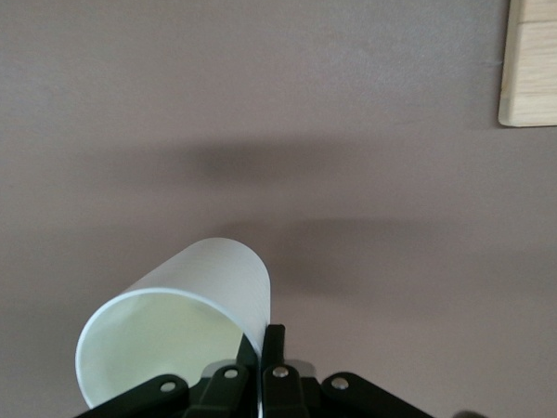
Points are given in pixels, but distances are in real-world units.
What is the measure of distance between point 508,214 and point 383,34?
136 millimetres

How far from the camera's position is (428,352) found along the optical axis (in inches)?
10.13

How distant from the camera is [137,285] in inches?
5.53

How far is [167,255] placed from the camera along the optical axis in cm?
26.2

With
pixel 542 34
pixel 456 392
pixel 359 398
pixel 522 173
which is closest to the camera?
pixel 359 398

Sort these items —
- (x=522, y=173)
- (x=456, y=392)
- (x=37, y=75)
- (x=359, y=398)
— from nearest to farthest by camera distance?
(x=359, y=398), (x=522, y=173), (x=37, y=75), (x=456, y=392)

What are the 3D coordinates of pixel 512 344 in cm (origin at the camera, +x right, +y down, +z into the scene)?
(16.6, 9.6, 24.7)

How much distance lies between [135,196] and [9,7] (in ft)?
0.446

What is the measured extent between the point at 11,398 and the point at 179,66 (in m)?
0.323

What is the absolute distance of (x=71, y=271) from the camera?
275mm

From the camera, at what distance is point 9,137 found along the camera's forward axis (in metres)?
0.251

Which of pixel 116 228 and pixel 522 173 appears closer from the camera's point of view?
pixel 522 173

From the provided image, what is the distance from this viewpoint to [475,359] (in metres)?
0.254

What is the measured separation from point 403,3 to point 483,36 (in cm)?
4.9

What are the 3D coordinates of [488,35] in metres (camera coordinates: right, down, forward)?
(0.118, -0.097, 0.198)

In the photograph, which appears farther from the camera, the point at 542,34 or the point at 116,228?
the point at 116,228

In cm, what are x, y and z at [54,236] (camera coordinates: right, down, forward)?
(-16.6, 2.0, 26.9)

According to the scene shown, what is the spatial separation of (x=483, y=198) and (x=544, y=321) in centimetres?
10.2

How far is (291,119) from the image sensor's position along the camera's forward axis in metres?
0.224

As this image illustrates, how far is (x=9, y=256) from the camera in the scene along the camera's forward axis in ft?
0.913

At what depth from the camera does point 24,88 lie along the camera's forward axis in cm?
24.0

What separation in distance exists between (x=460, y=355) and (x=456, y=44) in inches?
8.25

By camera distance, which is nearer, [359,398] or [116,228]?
[359,398]
